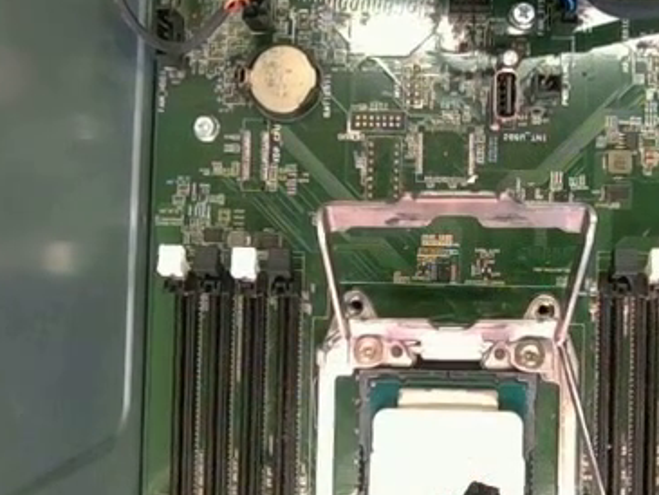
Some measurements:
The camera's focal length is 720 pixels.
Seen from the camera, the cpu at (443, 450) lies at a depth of twenty centimetres.
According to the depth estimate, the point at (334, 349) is twenty-one centimetres from the camera.
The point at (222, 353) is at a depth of twenty-two centimetres.
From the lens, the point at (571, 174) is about twenty-one centimetres away.
